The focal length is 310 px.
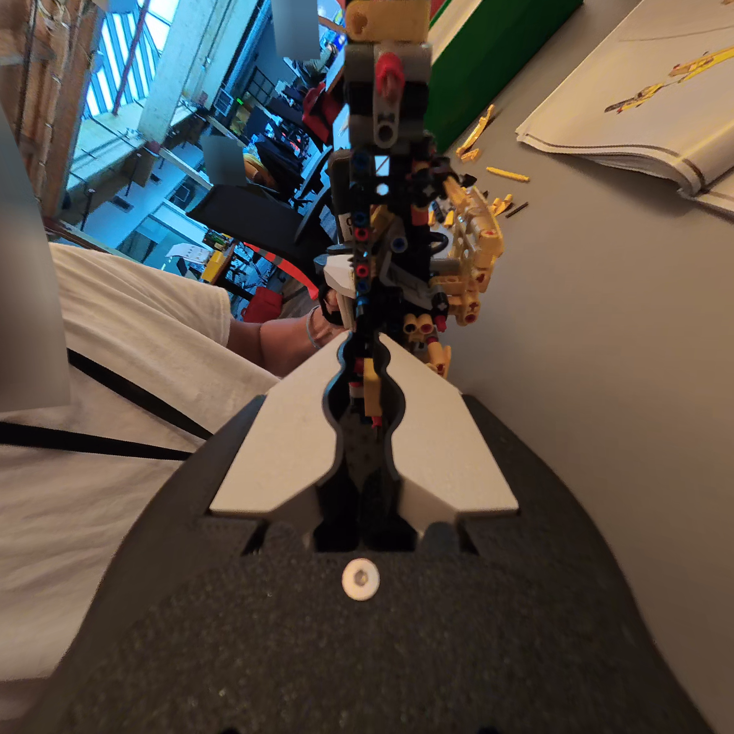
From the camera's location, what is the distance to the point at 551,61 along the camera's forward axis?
0.40 metres

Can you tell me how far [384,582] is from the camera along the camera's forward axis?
50 mm

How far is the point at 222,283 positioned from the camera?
11.993ft

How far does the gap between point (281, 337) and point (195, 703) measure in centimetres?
48.9

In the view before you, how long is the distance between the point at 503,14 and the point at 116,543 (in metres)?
0.73

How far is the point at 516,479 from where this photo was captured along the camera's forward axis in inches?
2.73

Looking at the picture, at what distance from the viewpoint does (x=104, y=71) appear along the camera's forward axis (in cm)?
466.0

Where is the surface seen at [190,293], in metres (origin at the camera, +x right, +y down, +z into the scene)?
(-0.251, -0.105, 0.437)

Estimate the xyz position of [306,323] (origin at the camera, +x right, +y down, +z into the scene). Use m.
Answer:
(-0.088, -0.063, 0.449)

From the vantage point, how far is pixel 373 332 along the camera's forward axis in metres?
0.15

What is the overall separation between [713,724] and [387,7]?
28.0 centimetres

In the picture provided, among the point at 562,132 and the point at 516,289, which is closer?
the point at 516,289

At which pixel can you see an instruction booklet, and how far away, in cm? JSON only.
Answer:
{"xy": [655, 119], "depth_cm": 23.5}

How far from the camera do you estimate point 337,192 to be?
0.30m

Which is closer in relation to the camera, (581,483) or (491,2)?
(581,483)

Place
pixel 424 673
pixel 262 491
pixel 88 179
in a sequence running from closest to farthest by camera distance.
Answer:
pixel 424 673, pixel 262 491, pixel 88 179

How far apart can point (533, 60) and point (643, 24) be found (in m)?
0.16

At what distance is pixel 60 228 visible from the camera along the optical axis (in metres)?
4.76
